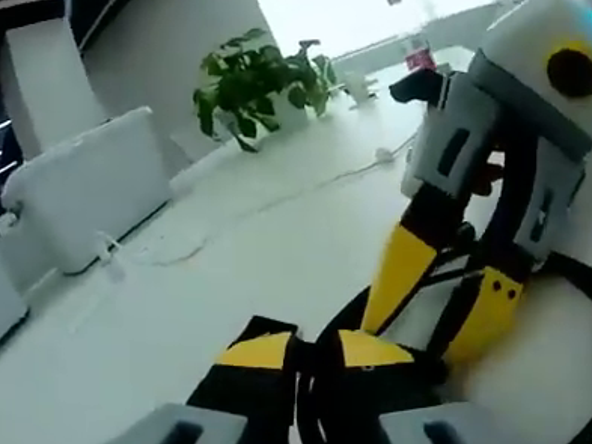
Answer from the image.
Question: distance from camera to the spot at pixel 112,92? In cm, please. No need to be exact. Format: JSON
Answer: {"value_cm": 333}

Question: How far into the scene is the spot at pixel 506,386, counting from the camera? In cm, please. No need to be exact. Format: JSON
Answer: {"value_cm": 10}

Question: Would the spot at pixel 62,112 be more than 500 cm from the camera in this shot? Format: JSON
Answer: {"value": false}

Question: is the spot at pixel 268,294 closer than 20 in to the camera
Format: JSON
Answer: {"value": true}

